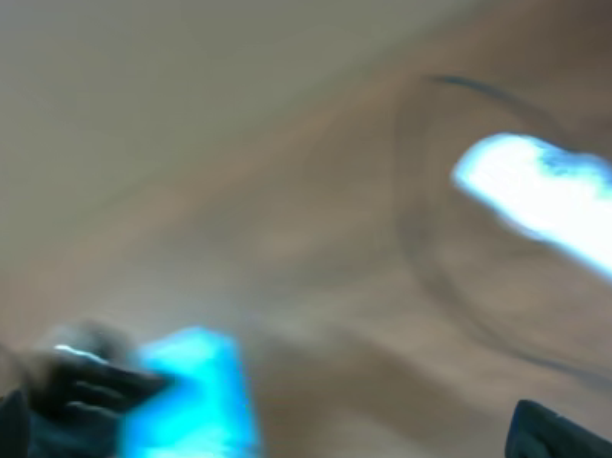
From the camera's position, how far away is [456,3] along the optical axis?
0.554 m

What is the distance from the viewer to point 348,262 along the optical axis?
1.728 ft

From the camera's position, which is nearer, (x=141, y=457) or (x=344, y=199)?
(x=141, y=457)

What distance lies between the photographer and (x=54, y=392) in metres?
0.323

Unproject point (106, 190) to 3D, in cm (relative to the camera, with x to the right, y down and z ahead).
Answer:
(-25.5, -4.9, 62.0)

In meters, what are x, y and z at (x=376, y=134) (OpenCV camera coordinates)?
(0.079, -0.108, 0.579)

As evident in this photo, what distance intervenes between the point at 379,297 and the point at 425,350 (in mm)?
67

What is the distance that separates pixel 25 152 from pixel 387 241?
16.08 inches

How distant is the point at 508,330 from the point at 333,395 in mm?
169

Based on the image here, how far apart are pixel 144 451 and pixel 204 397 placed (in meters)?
0.053

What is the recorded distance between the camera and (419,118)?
562mm

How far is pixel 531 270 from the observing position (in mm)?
452

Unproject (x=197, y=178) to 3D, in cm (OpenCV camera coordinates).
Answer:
(-14.4, -6.7, 64.9)

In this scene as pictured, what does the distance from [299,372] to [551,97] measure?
370mm

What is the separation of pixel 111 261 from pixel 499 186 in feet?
1.645

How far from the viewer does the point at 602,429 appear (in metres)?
0.385

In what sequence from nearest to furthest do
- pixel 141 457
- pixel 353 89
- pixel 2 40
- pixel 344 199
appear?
pixel 141 457
pixel 2 40
pixel 344 199
pixel 353 89

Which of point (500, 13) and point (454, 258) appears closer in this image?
point (454, 258)

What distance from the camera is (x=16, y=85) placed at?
46.5 centimetres

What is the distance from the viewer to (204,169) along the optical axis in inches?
25.12

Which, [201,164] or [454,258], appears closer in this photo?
[454,258]

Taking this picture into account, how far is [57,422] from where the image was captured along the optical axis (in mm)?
312

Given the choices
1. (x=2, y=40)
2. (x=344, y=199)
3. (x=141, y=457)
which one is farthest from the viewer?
(x=344, y=199)
